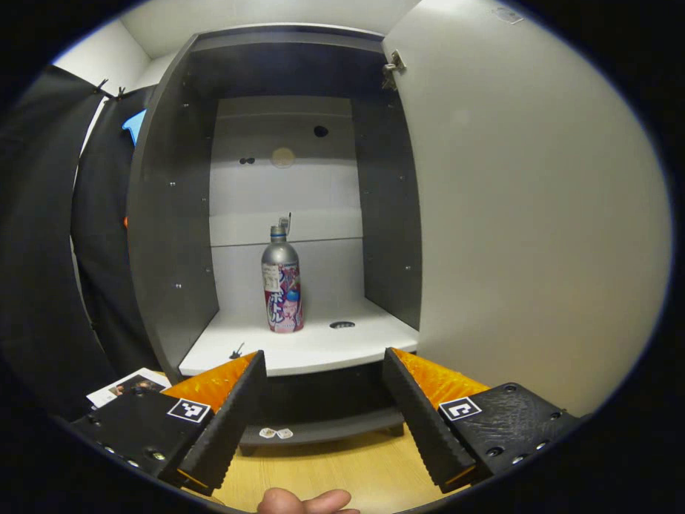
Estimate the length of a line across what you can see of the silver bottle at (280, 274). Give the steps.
Real span ≈ 6.0 cm
Edges: (263, 276), (300, 272)
Apparent span = √((300 - 263)² + (276 - 272)²) = 37 px
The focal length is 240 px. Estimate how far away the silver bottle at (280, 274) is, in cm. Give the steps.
Distance = focal length · real span / apparent span = 240 · 6.0 / 37 = 38.9 cm
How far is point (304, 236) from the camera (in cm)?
51.9
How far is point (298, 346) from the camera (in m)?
0.314
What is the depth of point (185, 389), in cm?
8.1
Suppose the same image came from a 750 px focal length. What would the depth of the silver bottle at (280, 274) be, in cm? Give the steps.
Distance = focal length · real span / apparent span = 750 · 6.0 / 37 = 121.6 cm
